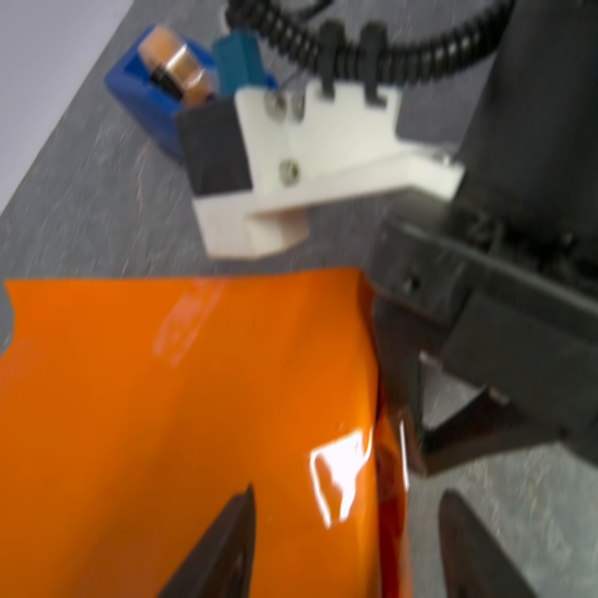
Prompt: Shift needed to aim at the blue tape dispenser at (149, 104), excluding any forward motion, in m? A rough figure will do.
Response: Left by 0.13 metres, up by 0.10 metres

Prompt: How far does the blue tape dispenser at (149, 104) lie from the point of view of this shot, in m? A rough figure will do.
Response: 0.25 metres

